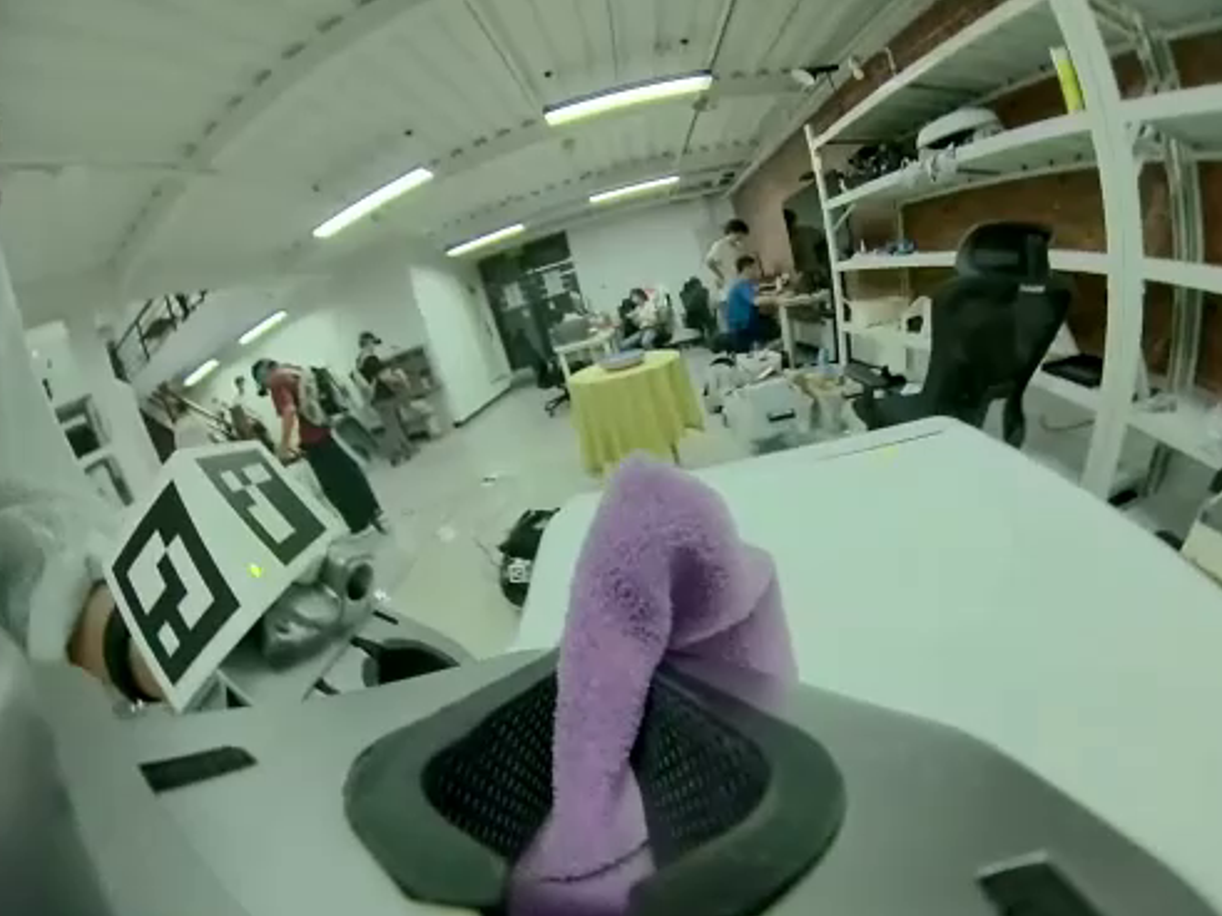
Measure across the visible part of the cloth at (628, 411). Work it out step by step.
True size ≈ 65.1 cm
Endpoints: (575, 424), (696, 396)
Apparent size = √((696 − 575)² + (424 − 396)²) = 124 px
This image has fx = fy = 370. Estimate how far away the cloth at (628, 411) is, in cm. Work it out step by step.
Depth = focal length × true size ÷ apparent size = 370 × 65.1 ÷ 124 = 194.2 cm
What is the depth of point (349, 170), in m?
2.39
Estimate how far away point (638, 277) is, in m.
5.21
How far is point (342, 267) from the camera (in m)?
4.32
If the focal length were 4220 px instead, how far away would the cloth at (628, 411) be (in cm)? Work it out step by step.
Depth = focal length × true size ÷ apparent size = 4220 × 65.1 ÷ 124 = 2215.5 cm
